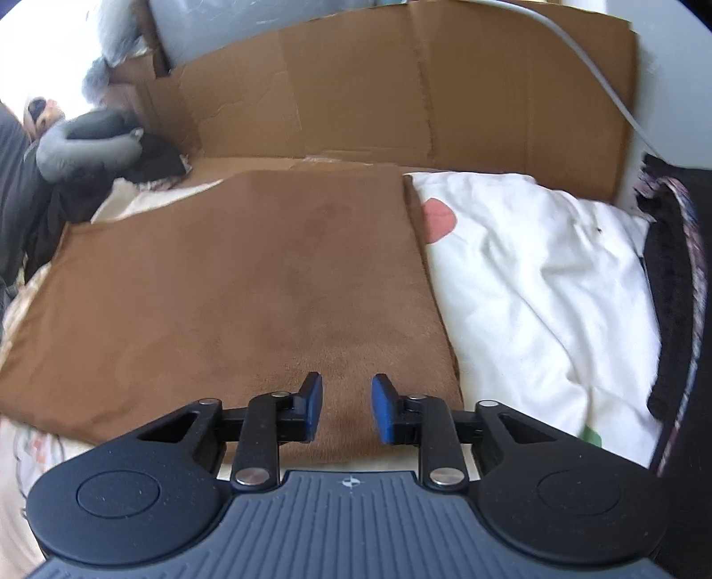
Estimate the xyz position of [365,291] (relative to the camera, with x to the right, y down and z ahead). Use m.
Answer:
(0.008, -0.008, 0.245)

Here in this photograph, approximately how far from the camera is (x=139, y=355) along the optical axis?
0.24m

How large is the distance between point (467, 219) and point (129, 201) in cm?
54.1

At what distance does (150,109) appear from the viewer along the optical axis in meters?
0.56

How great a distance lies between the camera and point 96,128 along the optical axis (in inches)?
20.85

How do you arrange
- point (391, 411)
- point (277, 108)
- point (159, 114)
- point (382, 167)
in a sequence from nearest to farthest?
point (391, 411) → point (382, 167) → point (277, 108) → point (159, 114)

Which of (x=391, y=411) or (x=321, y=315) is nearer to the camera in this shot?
(x=391, y=411)

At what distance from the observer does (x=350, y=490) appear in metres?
0.05

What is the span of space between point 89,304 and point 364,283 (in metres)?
0.33

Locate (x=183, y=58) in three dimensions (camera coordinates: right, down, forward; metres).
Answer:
(-0.343, -0.489, 0.466)

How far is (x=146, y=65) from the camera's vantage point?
459mm

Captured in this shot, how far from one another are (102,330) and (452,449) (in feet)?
1.17

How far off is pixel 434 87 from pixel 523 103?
103mm

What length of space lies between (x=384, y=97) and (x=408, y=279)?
26.2cm

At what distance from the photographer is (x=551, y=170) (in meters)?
0.30

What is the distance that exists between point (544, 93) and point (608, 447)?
319 millimetres

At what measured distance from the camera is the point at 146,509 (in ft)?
0.13

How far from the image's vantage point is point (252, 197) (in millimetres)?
359

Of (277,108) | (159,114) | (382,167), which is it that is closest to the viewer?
(382,167)

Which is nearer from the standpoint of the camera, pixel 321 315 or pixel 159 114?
pixel 321 315

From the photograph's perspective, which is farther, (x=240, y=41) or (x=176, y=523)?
(x=240, y=41)

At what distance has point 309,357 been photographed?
21.2 centimetres

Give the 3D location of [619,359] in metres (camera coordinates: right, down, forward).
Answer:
(0.179, 0.039, 0.168)
